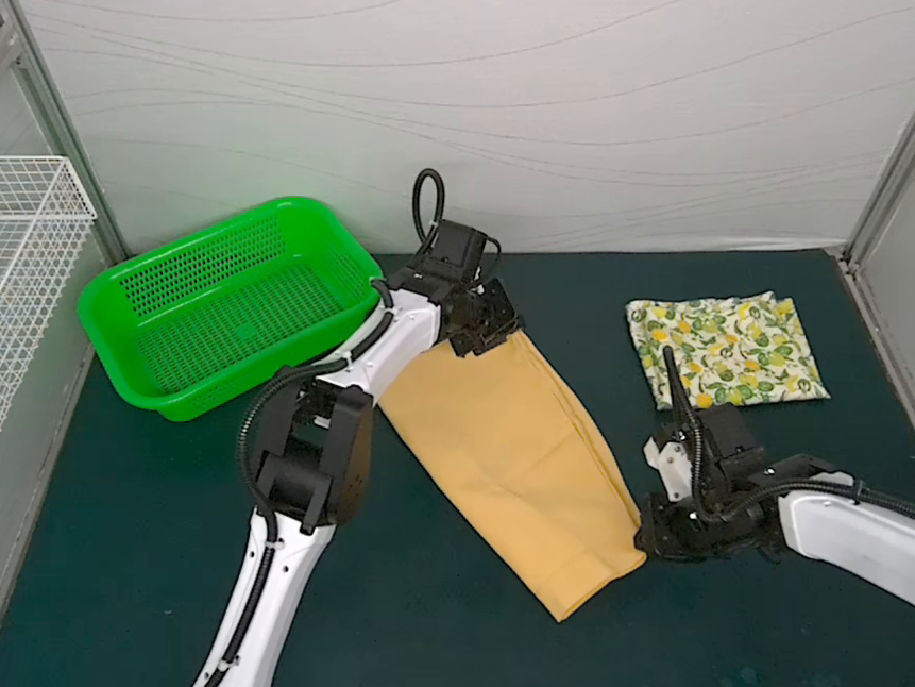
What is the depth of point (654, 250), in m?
1.26
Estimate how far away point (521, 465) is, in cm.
99.2
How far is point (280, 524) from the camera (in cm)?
67.7
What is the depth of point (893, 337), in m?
1.21
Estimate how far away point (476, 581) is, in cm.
90.0
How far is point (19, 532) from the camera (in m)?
0.99
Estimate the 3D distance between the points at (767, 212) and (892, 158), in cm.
18.4
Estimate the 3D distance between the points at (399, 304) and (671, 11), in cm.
51.5
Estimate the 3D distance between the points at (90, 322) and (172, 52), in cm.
37.0
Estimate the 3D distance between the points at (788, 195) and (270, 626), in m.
0.96
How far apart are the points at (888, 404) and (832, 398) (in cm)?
8.8
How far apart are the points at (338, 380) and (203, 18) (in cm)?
54.8
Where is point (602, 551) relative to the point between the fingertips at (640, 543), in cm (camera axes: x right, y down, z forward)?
-4.7, 0.5, -1.3
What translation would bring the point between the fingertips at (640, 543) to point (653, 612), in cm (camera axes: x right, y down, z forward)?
0.9, 7.1, -2.5
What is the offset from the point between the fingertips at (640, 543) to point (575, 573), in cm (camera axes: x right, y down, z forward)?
-8.0, 2.7, -2.6
